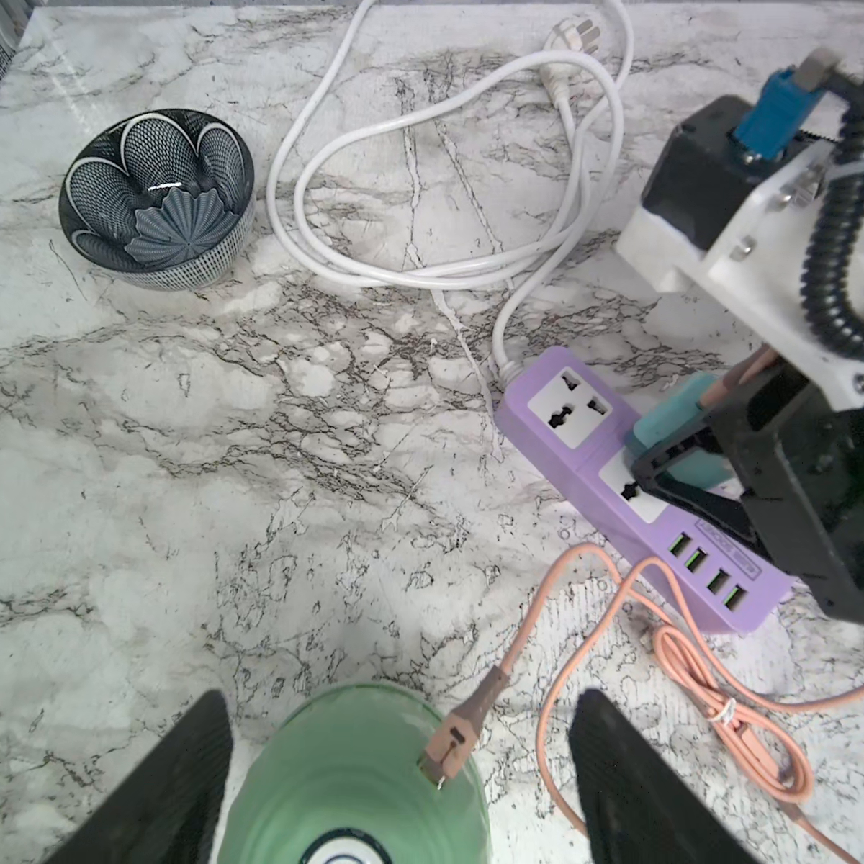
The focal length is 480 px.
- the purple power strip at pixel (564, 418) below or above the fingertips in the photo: Above
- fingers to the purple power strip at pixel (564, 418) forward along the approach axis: 17.0 centimetres
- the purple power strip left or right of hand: Right
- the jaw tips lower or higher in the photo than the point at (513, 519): Lower
